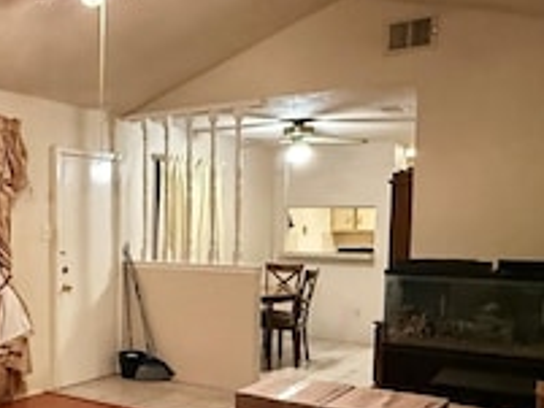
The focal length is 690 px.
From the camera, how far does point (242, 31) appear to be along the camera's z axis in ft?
17.2

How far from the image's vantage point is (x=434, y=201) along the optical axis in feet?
16.1

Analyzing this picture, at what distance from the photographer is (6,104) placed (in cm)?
482

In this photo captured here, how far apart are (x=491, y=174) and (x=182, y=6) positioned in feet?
7.20

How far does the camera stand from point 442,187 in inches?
193

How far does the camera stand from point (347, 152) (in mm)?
8553

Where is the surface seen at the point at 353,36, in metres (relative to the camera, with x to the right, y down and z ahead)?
(0.47, -1.14, 5.21)

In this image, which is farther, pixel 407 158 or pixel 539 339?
pixel 407 158

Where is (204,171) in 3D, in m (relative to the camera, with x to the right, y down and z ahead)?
(-0.68, -0.30, 6.52)

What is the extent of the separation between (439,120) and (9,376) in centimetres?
342

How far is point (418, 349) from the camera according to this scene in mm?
4584

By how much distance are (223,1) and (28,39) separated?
4.26 ft

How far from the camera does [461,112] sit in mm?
4900

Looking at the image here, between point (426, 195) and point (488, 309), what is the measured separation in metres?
0.84

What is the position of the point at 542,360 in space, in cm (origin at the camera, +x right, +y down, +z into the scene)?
(145, 92, 444)

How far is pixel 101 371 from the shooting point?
577cm

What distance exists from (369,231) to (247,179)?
150cm

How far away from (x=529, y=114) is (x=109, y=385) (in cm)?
352

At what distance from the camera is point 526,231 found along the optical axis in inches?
186
